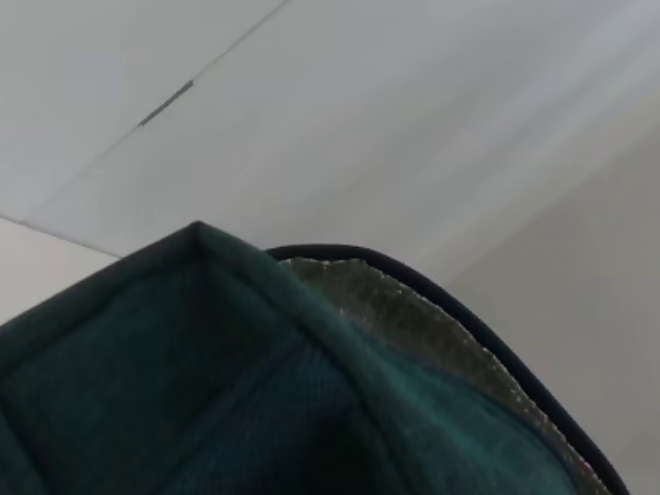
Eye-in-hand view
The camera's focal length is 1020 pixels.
Query: What's the distance from my viewpoint to the spot at 593,390 (cm)?
Result: about 175 centimeters
Query: Please report the distance between the lens and the spot at 576,398. (in cm)
Result: about 175 centimeters
Query: Depth to the spot at 430,202, please. (in cm)
Result: about 123 centimeters
Query: Is it the spot at 657,334 or the spot at 412,74 that's closer to the camera?
Result: the spot at 412,74
Query: From the spot at 412,74, how far is the spot at 657,334 (cm)?
Result: about 104 centimeters
Query: Estimate how far from the lens the spot at 288,146 is. (in cm)
Result: about 82 centimeters
Query: Tell me how far it is between the spot at 185,203 and the spot at 593,390. (in cm)
Result: about 114 centimeters
